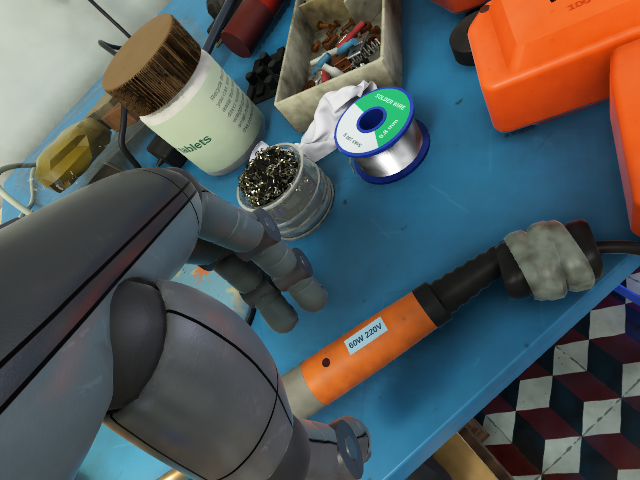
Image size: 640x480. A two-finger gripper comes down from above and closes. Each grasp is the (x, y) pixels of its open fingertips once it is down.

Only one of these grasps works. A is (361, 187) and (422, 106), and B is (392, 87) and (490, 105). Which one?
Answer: A

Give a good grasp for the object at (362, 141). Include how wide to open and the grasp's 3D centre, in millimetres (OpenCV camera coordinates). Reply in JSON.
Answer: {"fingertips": [[339, 176], [437, 110]], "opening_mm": 78, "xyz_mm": [45, -65, 279]}

